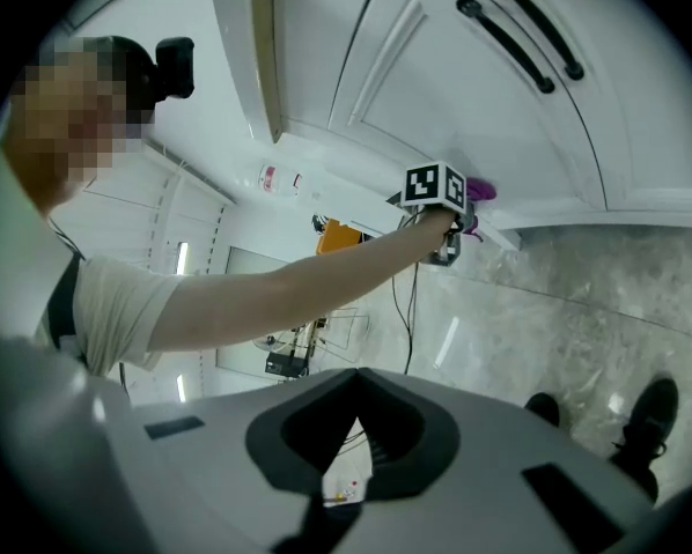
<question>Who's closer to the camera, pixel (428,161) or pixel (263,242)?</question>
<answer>pixel (428,161)</answer>
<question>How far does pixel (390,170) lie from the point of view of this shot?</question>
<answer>~1.1 ft</answer>
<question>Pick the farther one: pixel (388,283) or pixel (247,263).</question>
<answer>pixel (247,263)</answer>
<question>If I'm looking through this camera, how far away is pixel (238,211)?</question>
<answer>~11.9 ft</answer>
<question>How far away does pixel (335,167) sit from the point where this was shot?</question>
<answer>~4.1 ft</answer>
